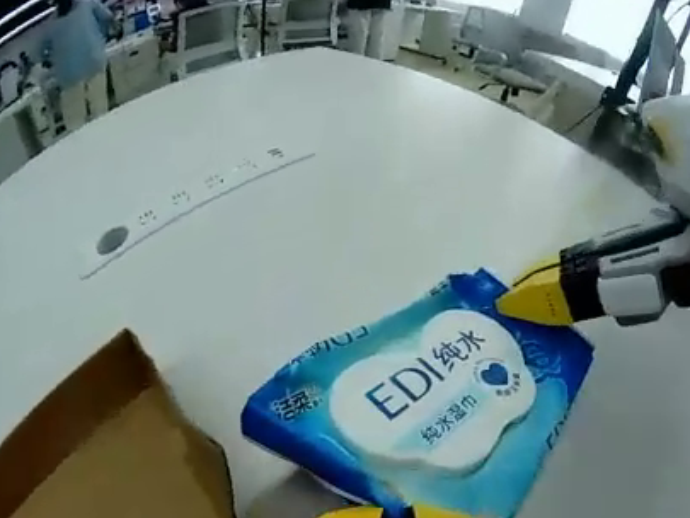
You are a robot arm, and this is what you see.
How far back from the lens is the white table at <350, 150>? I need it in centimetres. About 43.1cm from the camera.
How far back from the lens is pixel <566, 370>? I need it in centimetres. About 16.7cm from the camera.
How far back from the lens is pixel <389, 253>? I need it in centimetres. About 30.0cm from the camera.
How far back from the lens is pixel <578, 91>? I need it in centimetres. About 147.6cm from the camera.
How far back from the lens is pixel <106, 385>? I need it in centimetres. About 17.9cm from the camera.
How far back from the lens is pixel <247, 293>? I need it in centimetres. About 26.8cm from the camera.
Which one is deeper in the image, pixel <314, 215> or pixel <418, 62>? That would be pixel <418, 62>.
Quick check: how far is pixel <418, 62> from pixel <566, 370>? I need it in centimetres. 419.5cm
